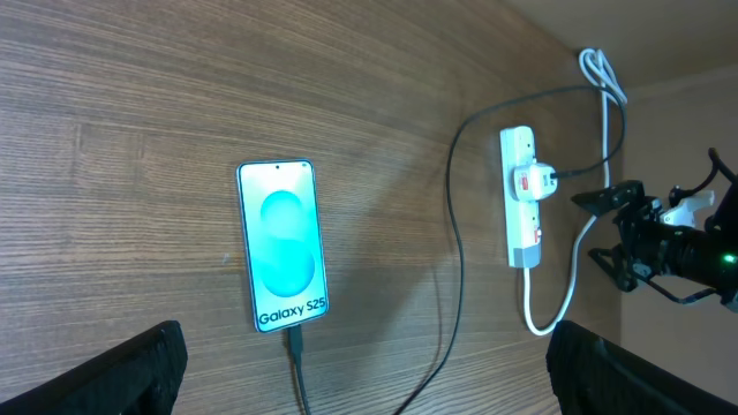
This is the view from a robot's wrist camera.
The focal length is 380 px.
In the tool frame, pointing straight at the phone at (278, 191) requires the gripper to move down.
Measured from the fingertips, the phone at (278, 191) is 0.252 metres away.
